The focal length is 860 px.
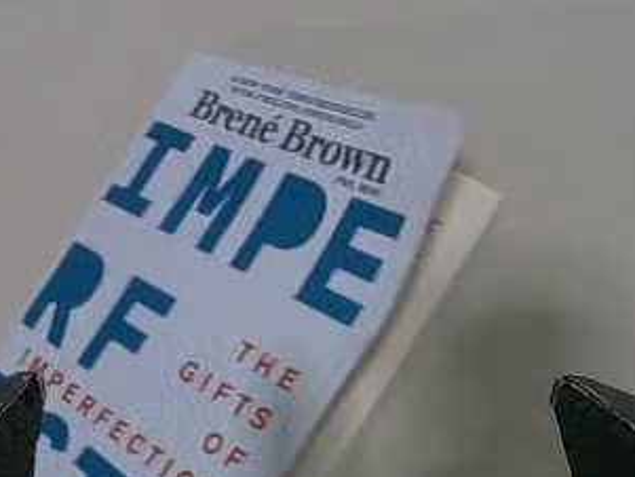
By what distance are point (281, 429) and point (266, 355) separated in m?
0.024

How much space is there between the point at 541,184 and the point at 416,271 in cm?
5.2

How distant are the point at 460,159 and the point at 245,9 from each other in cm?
12.4

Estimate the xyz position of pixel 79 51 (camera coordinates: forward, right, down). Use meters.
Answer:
(0.395, -0.112, -0.087)

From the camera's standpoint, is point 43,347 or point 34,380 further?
point 43,347

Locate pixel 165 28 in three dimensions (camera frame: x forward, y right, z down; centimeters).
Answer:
(38.2, -6.8, -9.3)

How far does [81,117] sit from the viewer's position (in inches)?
14.60

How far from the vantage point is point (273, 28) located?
363mm

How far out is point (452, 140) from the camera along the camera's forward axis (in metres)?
0.302

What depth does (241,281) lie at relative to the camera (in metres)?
0.286

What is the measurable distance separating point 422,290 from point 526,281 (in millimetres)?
34

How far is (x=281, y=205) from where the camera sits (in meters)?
0.294

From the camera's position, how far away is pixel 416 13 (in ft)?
1.149

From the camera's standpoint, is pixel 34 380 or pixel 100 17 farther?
pixel 100 17

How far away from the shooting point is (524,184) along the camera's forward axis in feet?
1.002

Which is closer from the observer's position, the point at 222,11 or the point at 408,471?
the point at 408,471

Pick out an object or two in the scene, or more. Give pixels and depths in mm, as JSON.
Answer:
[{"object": "book", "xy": [228, 366], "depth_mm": 276}]

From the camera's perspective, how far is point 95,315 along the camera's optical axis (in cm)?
30.0
